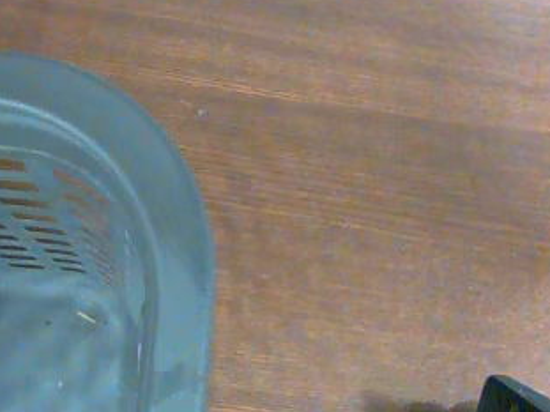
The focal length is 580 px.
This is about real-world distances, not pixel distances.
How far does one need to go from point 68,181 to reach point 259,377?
259 millimetres

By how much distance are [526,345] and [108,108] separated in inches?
15.73

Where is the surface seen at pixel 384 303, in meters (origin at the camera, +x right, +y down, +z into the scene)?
(0.082, 0.075, 0.456)

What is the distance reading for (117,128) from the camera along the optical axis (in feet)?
0.563

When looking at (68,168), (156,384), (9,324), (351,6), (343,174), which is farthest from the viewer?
(351,6)

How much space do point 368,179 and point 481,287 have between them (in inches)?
4.73

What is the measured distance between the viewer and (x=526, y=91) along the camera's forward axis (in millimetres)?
520

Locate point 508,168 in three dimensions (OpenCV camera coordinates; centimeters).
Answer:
(18.8, -3.0, 49.9)

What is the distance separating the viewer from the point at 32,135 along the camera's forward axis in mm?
177

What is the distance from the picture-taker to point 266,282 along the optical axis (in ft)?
1.467

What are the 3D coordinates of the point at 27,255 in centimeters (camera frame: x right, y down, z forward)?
(-16.3, 3.3, 36.0)

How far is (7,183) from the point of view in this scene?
0.765 ft

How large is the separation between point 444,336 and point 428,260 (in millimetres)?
59

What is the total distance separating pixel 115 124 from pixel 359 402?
33.1 cm

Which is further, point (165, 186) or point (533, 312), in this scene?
point (533, 312)

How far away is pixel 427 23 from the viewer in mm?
525

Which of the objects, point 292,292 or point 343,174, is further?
point 343,174

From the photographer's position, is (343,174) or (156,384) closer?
(156,384)

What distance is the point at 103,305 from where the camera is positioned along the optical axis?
407mm

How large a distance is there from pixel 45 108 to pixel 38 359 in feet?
0.922

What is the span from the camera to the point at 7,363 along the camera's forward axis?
0.389 meters

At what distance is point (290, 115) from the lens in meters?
0.486

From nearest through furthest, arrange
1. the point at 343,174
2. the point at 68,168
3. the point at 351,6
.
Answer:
the point at 68,168, the point at 343,174, the point at 351,6
